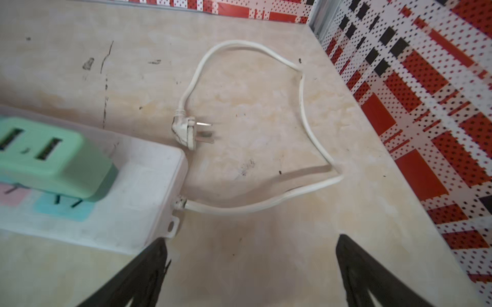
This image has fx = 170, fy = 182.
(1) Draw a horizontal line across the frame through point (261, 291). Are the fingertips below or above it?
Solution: above
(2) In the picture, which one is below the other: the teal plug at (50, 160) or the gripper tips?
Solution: the gripper tips
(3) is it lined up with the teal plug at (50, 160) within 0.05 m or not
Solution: no
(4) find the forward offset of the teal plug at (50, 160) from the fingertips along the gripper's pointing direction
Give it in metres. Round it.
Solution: 0.01
